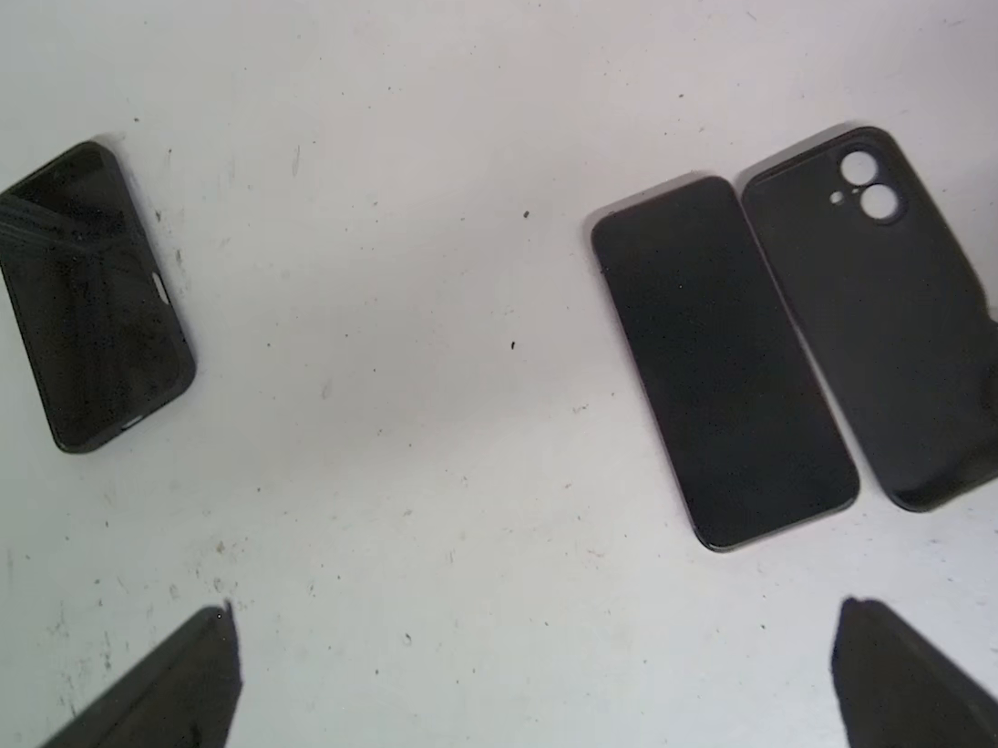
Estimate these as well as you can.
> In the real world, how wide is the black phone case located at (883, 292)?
78 mm
